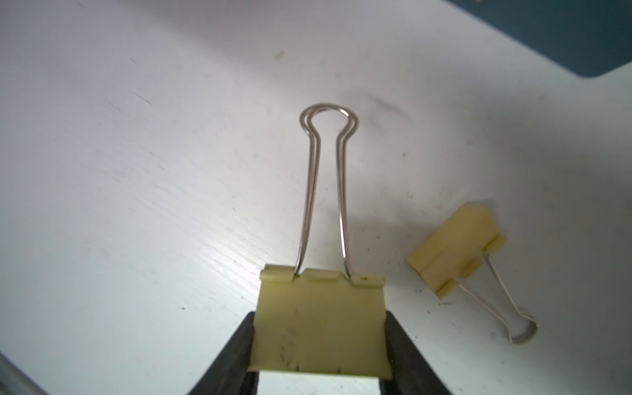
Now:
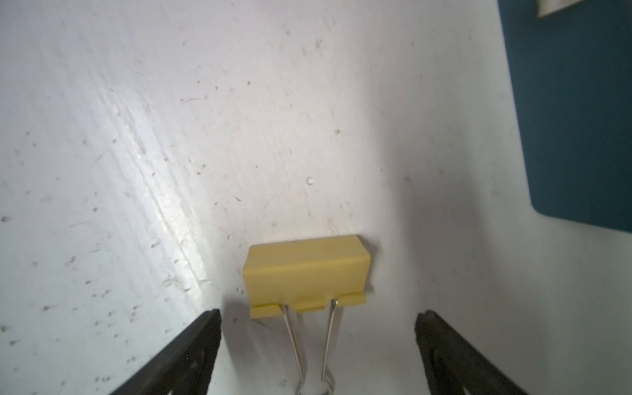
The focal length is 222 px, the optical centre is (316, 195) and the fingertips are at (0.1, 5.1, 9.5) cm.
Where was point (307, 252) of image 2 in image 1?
[443, 236]
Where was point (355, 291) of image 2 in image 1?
[494, 236]
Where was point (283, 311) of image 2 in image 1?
[457, 282]
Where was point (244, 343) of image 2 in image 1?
[446, 323]
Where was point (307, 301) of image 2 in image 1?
[469, 266]
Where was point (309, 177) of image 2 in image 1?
[407, 192]
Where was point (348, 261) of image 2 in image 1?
[473, 221]
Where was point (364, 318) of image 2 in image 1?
[516, 252]
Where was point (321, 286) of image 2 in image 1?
[468, 250]
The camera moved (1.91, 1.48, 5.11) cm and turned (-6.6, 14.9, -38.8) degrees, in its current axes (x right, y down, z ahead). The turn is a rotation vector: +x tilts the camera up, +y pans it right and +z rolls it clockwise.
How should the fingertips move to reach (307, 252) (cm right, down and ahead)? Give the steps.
Same point in image 1: (443, 236)
Lens distortion: small, but non-square pixels can throw off triangulation
Depth by eye ≈ 9.2 cm
Right of the camera ≈ -0.4 cm
Down from the camera ≈ 2.2 cm
From the fingertips = (right, down, depth) - fingertips = (-0.4, 2.2, 9.2) - (0.1, 5.1, 9.5) = (-0.5, -2.9, -0.3) cm
If I closed now, would that point be between the fingertips? no
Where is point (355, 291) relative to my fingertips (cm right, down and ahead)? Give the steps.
Same point in image 1: (494, 236)
Lens distortion: small, but non-square pixels can throw off triangulation
Depth by eye ≈ 9.6 cm
Right of the camera ≈ 1.7 cm
Down from the camera ≈ 3.9 cm
From the fingertips = (right, down, depth) - fingertips = (1.7, 3.9, 9.6) - (0.1, 5.1, 9.5) = (1.6, -1.2, 0.1) cm
If I closed now, would that point be between the fingertips? maybe
